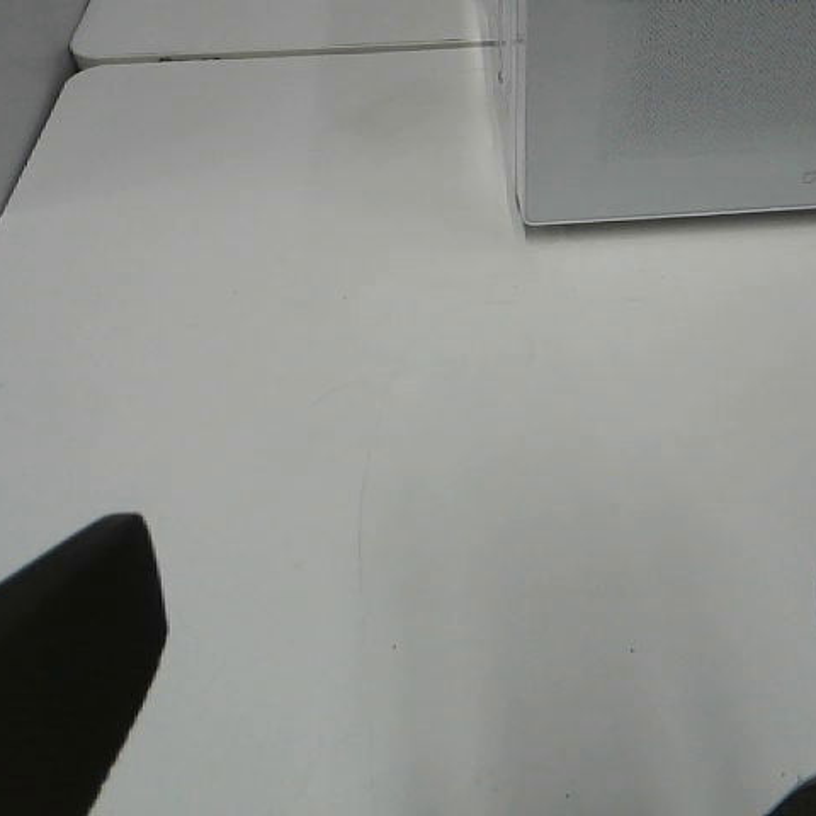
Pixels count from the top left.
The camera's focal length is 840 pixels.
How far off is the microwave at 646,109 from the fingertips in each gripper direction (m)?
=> 0.090 m to the right, 0.042 m up and 0.385 m forward.
